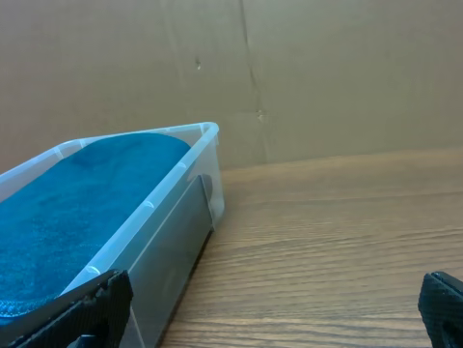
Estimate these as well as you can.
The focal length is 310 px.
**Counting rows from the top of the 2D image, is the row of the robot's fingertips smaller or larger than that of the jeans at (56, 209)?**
larger

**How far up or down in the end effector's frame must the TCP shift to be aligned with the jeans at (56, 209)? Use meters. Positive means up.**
-0.092

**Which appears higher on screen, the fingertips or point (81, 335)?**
the fingertips

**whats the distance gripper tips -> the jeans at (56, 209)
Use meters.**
0.310

